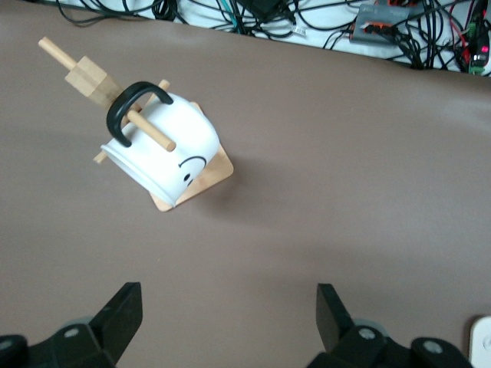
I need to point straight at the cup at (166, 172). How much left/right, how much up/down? Shift 6.7 centimetres to the left and 6.5 centimetres up.
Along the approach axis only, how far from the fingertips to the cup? Looks like 12.1 centimetres.
